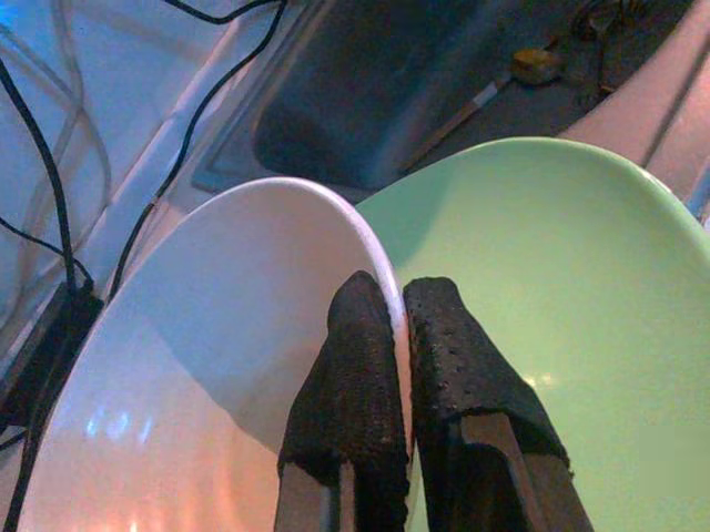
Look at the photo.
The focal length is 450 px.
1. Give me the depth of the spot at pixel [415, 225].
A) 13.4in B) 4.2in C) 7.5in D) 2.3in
C
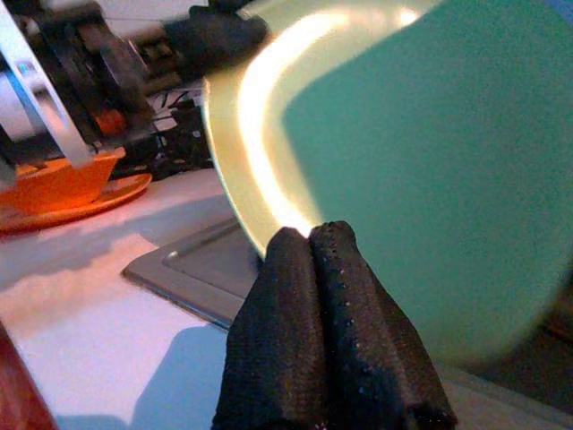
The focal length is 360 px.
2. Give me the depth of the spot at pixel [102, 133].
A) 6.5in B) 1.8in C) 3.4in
A
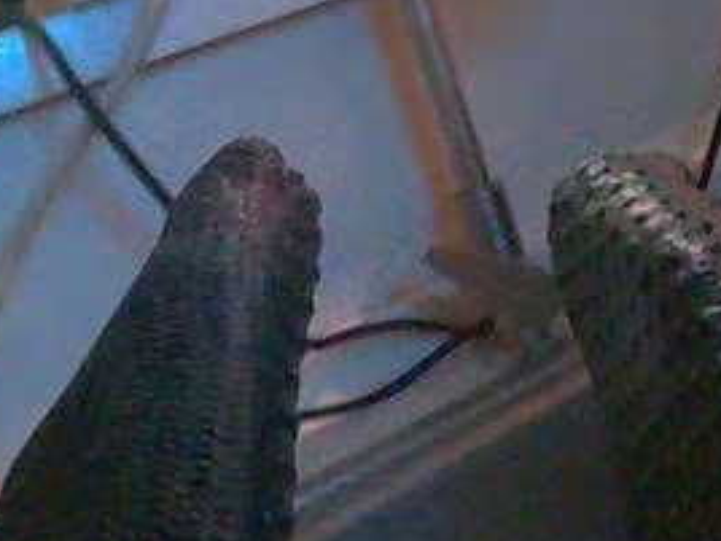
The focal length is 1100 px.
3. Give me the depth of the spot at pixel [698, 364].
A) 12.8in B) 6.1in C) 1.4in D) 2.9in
D
